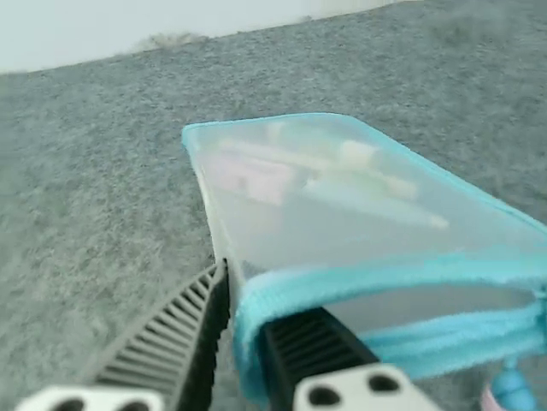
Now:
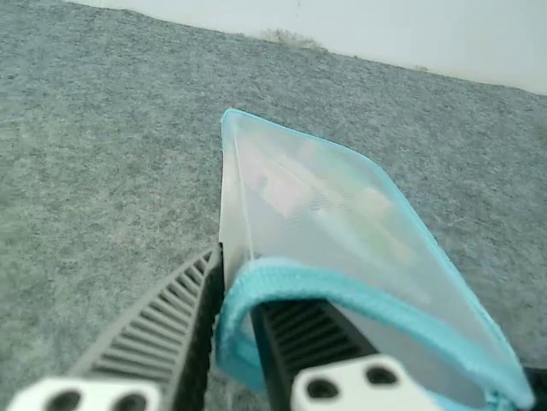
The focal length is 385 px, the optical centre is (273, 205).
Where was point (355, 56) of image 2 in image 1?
[239, 32]
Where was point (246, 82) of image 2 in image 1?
[136, 98]
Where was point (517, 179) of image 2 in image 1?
[428, 86]
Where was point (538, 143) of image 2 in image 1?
[439, 44]
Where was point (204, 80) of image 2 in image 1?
[93, 111]
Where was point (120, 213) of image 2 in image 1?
[38, 273]
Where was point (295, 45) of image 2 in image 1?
[175, 45]
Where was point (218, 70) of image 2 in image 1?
[105, 97]
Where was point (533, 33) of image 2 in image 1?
out of view
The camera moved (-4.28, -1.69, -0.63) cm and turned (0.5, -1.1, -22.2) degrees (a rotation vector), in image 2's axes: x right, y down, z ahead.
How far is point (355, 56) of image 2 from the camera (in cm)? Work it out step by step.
Match in image 1: (239, 32)
Lens distortion: small
Without the rotation = (239, 32) rotated by (-0.5, 1.1, 22.2) degrees = (313, 37)
Disparity in x = 313 - 355 = -42 px
Pixels from centre = 313 - 273 = 40 px
Depth = (focal length * move right - pixels from centre * move ahead) / disparity = (385 * (-4.28) - 40 * (-0.63)) / (-42) = (-1647.8 - (-25.2)) / (-42) = -1622.6 / (-42) = 38.6 cm
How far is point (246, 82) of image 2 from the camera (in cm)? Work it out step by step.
Match in image 1: (136, 98)
Lens distortion: small
Without the rotation = (136, 98) rotated by (-0.5, 1.1, 22.2) degrees = (194, 60)
Disparity in x = 194 - 246 = -52 px
Pixels from centre = 194 - 273 = -79 px
Depth = (focal length * move right - pixels from centre * move ahead) / disparity = (385 * (-4.28) - (-79) * (-0.63)) / (-52) = (-1647.8 - 49.77) / (-52) = -1697.57 / (-52) = 32.6 cm
